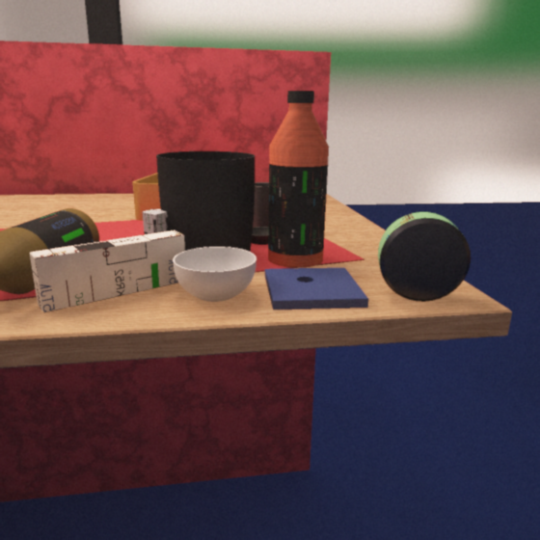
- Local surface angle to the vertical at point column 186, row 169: 0 deg
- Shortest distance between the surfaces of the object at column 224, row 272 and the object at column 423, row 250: 0.122 metres
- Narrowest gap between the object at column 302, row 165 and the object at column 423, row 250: 0.091 metres
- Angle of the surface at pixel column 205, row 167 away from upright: 0 deg
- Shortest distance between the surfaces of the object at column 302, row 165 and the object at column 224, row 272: 0.071 metres
